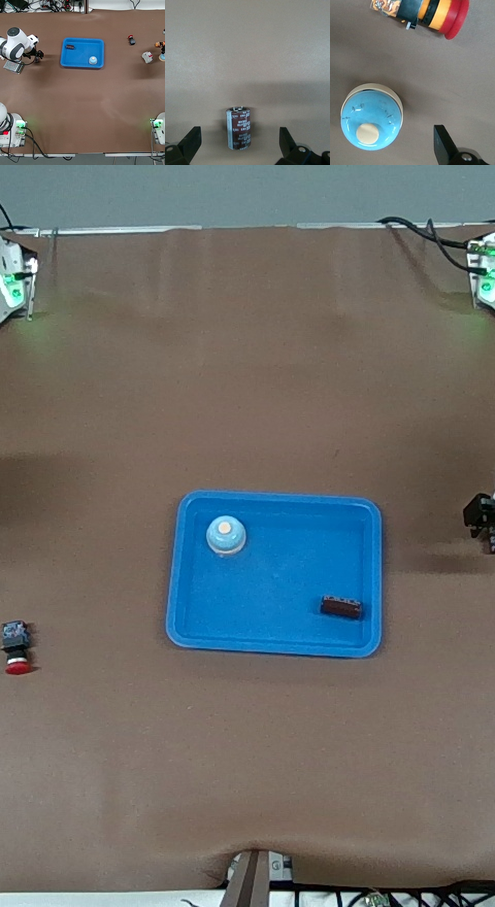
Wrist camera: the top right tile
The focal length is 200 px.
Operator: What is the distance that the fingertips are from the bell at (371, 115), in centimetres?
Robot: 1.5 cm
